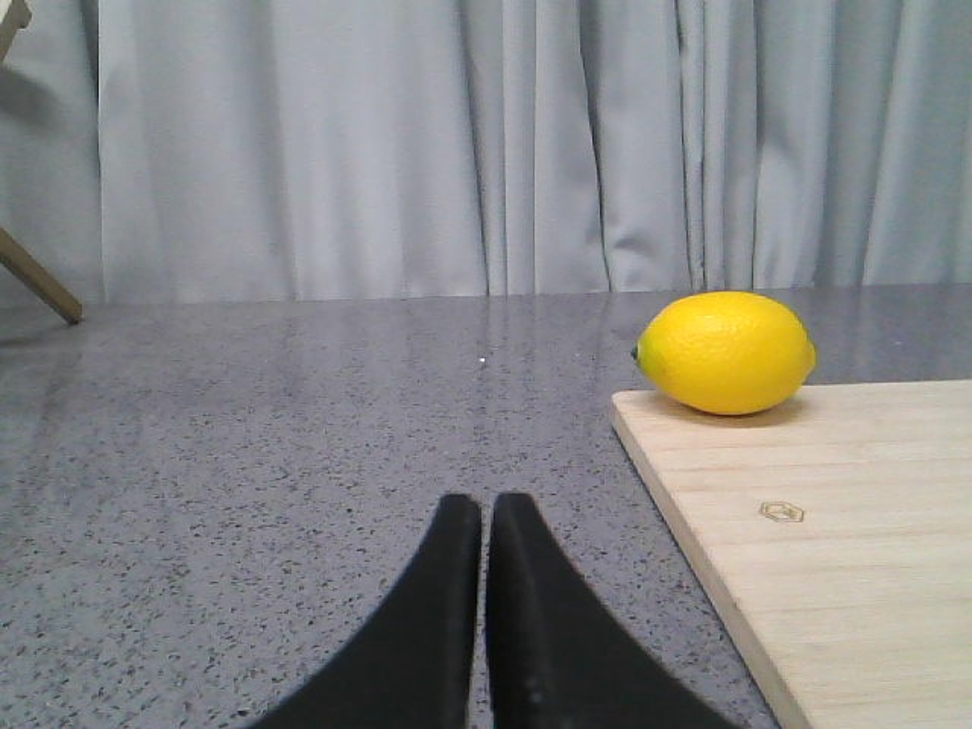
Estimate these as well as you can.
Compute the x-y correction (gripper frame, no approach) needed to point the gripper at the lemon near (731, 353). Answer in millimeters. Aligning the claw with the lemon near (731, 353) in the gripper frame takes 123 millimeters to the right and 65 millimeters down.
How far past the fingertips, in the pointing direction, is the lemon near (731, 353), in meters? Ignoring sideways offset, the lemon near (731, 353) is ahead of the fingertips along the gripper's pointing direction by 0.241 meters.
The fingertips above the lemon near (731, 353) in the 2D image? No.
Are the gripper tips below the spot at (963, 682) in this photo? No.
